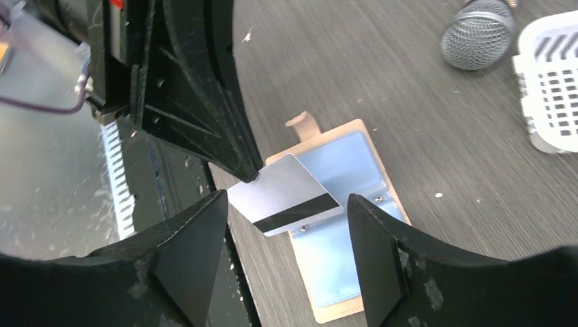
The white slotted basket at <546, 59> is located 26cm from the end effector's fingertips.
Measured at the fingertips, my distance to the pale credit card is 5cm.
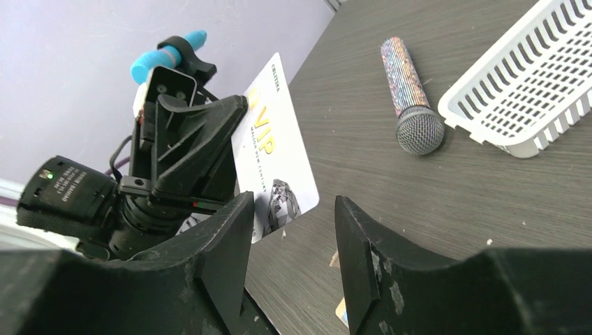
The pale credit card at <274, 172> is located 2cm from the end effector's fingertips.
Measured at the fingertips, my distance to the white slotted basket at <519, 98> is 28cm.
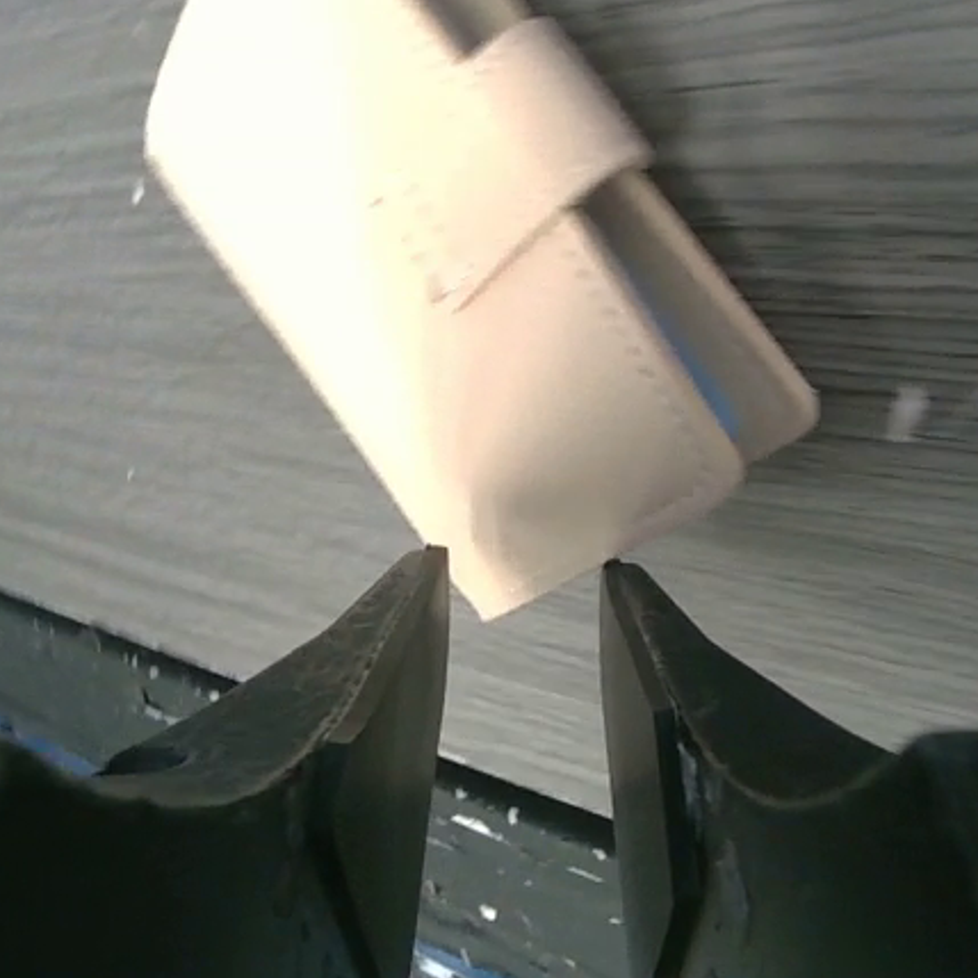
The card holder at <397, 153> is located 6cm from the end effector's fingertips.
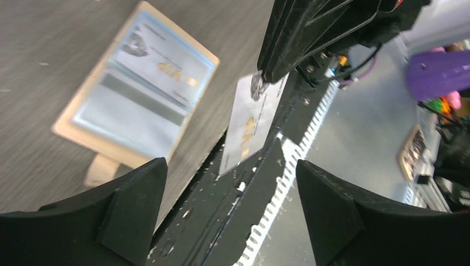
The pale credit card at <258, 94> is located 5cm from the end effector's fingertips.
